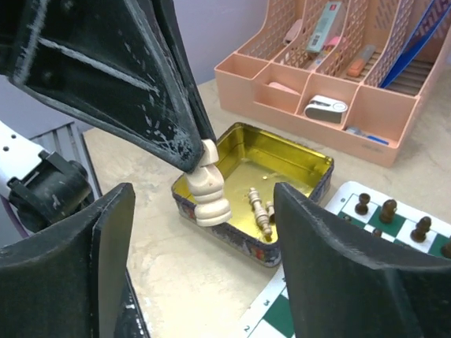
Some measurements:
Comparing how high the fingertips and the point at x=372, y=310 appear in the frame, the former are higher.
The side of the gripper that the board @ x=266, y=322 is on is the right.
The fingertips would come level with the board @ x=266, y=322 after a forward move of 0.4 inches.
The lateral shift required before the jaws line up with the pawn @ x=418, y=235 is 10.3 inches right.
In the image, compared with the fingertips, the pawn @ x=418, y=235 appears lower.
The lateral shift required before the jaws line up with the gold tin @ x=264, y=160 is 3.7 inches right.
